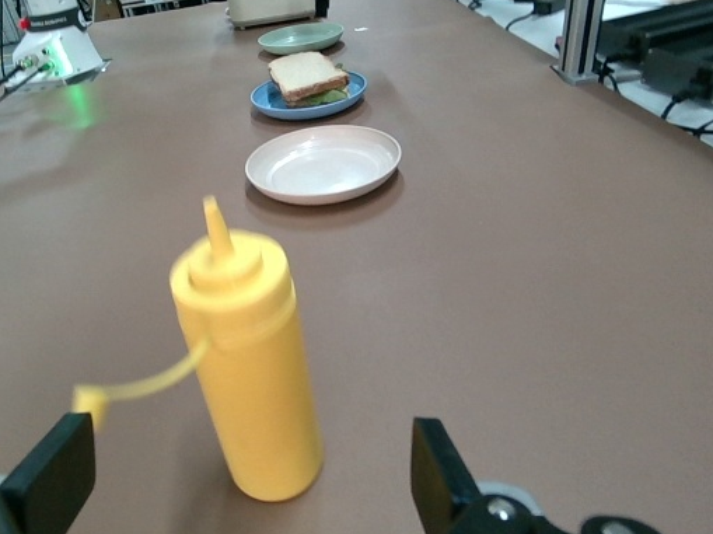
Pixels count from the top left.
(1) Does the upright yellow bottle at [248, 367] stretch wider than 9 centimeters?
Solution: No.
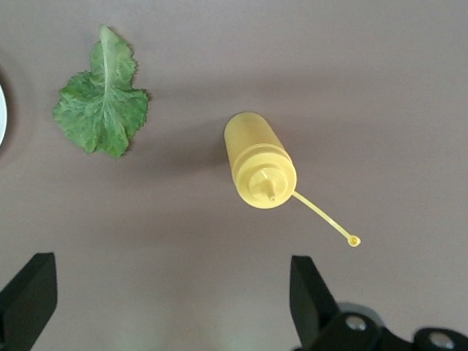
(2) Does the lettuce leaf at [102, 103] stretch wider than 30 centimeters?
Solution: No.
